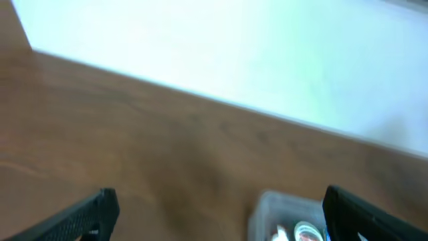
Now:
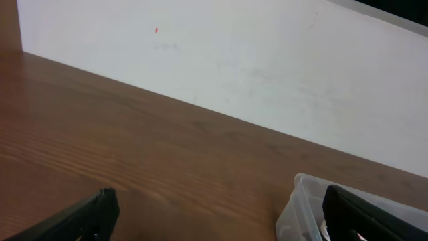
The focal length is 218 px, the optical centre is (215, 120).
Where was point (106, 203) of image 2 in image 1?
on the gripper
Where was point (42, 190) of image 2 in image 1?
[66, 202]
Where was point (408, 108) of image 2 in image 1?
[411, 99]
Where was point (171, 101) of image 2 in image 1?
[170, 92]
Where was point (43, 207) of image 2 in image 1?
hidden
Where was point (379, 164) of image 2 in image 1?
[374, 147]
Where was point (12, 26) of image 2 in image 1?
[15, 27]
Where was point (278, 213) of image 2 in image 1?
[253, 210]
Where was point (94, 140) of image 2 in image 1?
[101, 149]
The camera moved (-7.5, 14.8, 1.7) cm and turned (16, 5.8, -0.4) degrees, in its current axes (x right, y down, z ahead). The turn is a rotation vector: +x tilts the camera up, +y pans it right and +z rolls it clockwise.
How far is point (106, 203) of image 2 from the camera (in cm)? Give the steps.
In image 1: it moves with the camera, so can't triangulate
Depth: about 8.7 cm
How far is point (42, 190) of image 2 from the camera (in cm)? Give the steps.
In image 1: (66, 202)
Lens distortion: small
With the camera's turn undone = (66, 202) rotated by (-16, -5.8, 0.4) degrees = (-1, 293)
Parallax in y = 293 - 190 = 103 px
Pixels from centre = 293 - 120 = 173 px
Depth = (focal length * move down - pixels from centre * move ahead) / parallax = (218 * 14.8 - 173 * 1.7) / 103 = (3226.4 - 294.1) / 103 = 2932.3 / 103 = 28.5 cm
